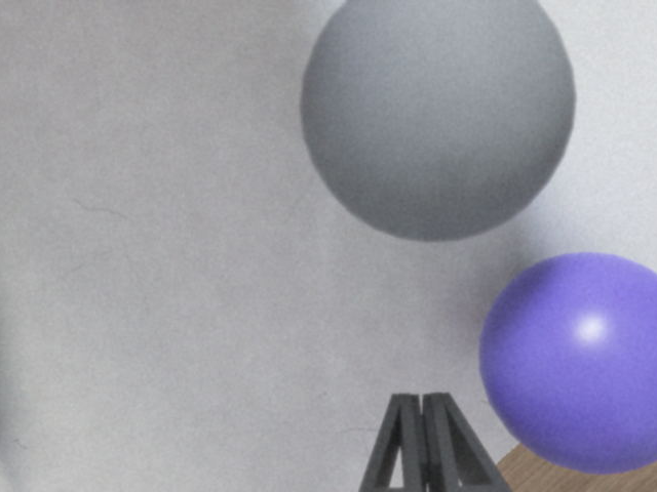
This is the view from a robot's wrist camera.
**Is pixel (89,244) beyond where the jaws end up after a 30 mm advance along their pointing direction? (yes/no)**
No.

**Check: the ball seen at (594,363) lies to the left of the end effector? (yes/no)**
No.

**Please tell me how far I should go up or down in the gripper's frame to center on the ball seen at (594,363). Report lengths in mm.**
29 mm up.

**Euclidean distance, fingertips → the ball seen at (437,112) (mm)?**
75 mm.

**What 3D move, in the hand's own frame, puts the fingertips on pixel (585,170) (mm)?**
34 mm right, 48 mm up, 19 mm forward.

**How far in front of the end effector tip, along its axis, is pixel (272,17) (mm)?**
19 mm.

